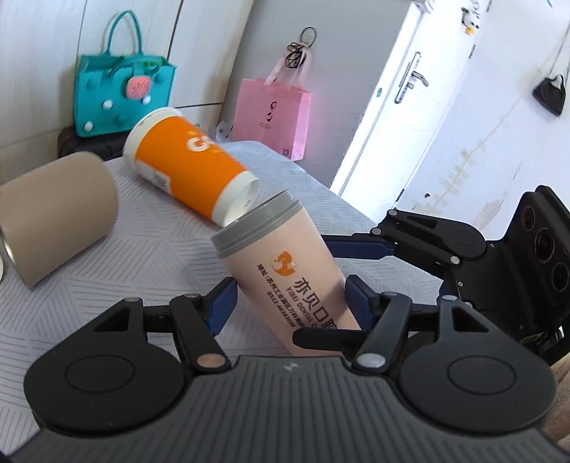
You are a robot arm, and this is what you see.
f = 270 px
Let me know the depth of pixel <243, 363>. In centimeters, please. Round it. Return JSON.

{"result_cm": 6}

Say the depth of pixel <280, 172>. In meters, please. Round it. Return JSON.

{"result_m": 0.40}

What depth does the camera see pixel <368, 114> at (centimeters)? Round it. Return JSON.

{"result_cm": 79}

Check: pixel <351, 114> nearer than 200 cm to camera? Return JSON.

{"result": true}

